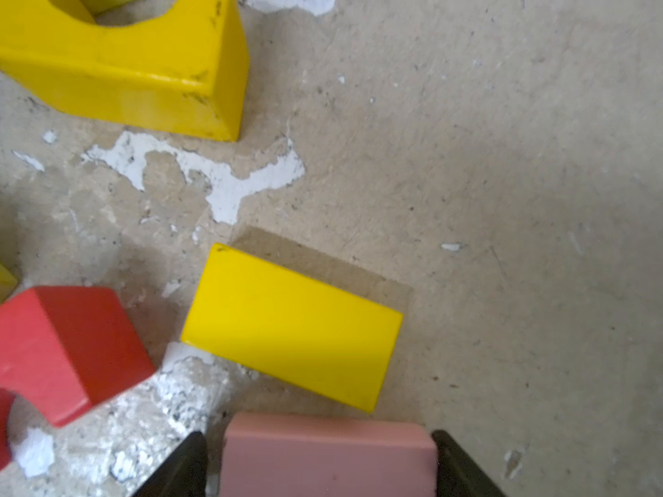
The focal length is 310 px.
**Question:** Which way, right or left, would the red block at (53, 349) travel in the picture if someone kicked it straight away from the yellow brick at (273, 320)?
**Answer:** Left

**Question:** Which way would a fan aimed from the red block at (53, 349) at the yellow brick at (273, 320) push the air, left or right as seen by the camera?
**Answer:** Right

